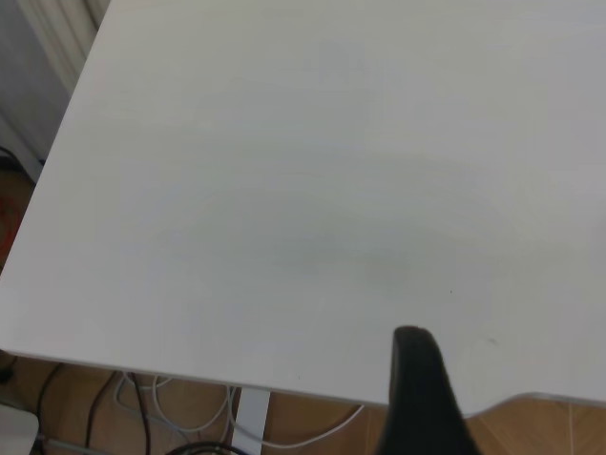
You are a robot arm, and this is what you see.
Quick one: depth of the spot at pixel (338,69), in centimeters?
Somewhere near 59.6 cm.

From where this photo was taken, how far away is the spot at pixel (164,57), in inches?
The depth is 24.2 in.

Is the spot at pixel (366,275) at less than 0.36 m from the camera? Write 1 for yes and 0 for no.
0

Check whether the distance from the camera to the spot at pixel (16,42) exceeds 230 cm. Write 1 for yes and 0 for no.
0

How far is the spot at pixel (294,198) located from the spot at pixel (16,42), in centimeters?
I get 70.4 cm.

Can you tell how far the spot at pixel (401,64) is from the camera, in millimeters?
Approximately 595 mm.

